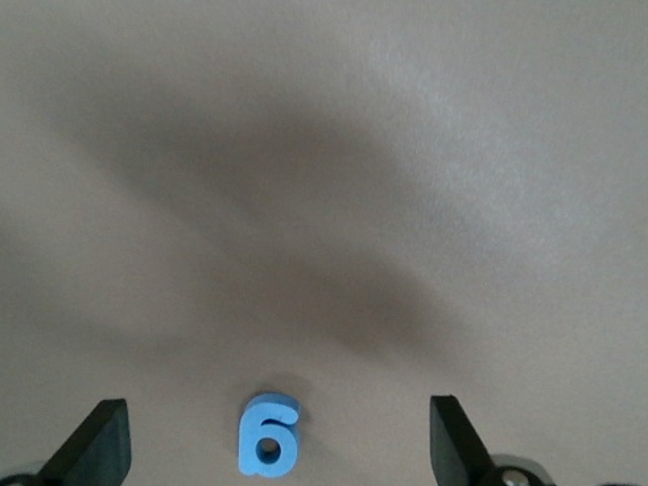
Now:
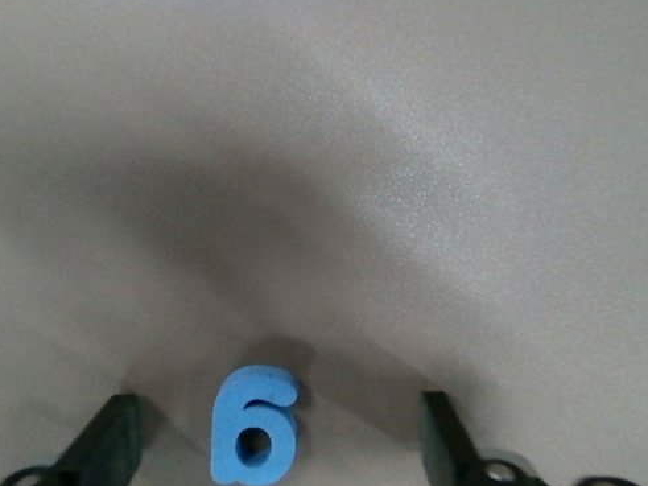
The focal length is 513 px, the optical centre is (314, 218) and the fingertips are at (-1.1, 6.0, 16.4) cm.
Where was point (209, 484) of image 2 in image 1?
[237, 473]
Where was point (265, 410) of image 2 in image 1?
[276, 426]
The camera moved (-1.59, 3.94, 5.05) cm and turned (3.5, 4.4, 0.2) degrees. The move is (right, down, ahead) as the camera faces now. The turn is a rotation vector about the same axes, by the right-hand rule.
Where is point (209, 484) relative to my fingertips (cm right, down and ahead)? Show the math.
In image 1: (237, 473)
Lens distortion: small
Corrected for the turn = (237, 473) rotated by (-3.5, -4.4, -0.2) degrees = (194, 518)
Parallax in y = 518 - 484 = 34 px
Pixels from centre = 518 - 218 = 300 px
Depth = (focal length * move down - pixels from centre * move ahead) / parallax = (513 * 3.94 - 300 * 5.05) / 34 = (2021.22 - 1515) / 34 = 506.22 / 34 = 14.9 cm
Right of the camera = (x - centre x) * depth / focal length = (209 - 314) * 14.9 / 513 = -3.0 cm
Down from the camera = (y - centre y) * depth / focal length = (484 - 218) * 14.9 / 513 = 7.7 cm
From the fingertips = (right, down, depth) - fingertips = (-3.0, 7.7, 14.9) - (-1.1, 6.0, 16.4) = (-1.9, 1.7, -1.5) cm
If I closed now, would that point be between the fingertips? maybe
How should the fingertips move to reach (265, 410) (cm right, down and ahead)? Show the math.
In image 1: (276, 426)
Lens distortion: small
Corrected for the turn = (276, 426) rotated by (-3.5, -4.4, -0.2) degrees = (235, 466)
Parallax in y = 466 - 410 = 56 px
Pixels from centre = 466 - 218 = 248 px
Depth = (focal length * move down - pixels from centre * move ahead) / parallax = (513 * 3.94 - 248 * 5.05) / 56 = (2021.22 - 1252.4) / 56 = 768.82 / 56 = 13.7 cm
Right of the camera = (x - centre x) * depth / focal length = (265 - 314) * 13.7 / 513 = -1.3 cm
Down from the camera = (y - centre y) * depth / focal length = (410 - 218) * 13.7 / 513 = 5.1 cm
From the fingertips = (right, down, depth) - fingertips = (-1.3, 5.1, 13.7) - (-1.1, 6.0, 16.4) = (-0.2, -0.9, -2.7) cm
If I closed now, would that point be between the fingertips? maybe
